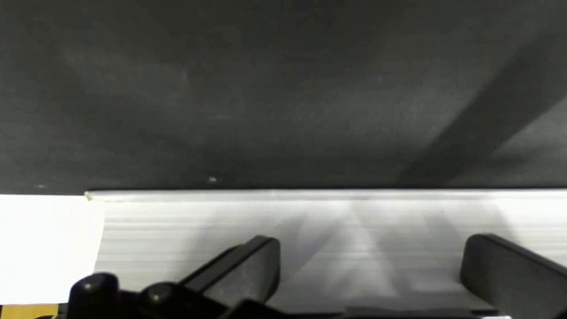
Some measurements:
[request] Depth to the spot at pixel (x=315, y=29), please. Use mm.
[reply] 80 millimetres
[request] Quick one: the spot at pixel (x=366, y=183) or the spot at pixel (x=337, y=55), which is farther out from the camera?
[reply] the spot at pixel (x=366, y=183)
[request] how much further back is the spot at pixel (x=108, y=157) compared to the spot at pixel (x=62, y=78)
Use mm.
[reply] 38 millimetres
